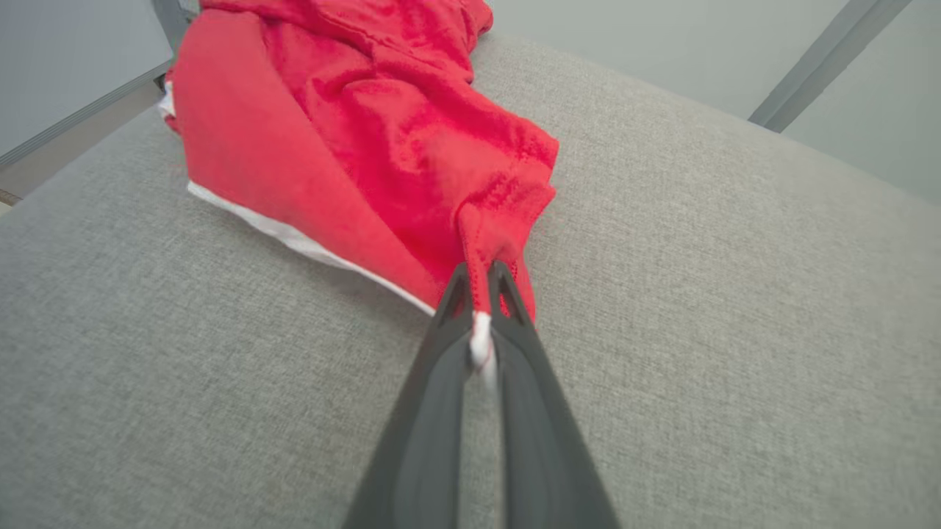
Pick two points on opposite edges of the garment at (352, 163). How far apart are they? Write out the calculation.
True size: about 15.6 cm
Edge pixels: (187, 163), (553, 163)
Size in pixels = 553 - 187 = 366 px
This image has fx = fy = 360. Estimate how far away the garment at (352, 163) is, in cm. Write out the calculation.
Depth = focal length * true size / size in pixels = 360 * 15.6 / 366 = 15.3 cm
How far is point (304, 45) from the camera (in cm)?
19.0
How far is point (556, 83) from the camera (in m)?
0.260
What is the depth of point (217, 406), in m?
0.114
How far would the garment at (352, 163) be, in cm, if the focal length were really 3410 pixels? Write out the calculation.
Depth = focal length * true size / size in pixels = 3410 * 15.6 / 366 = 145.3 cm
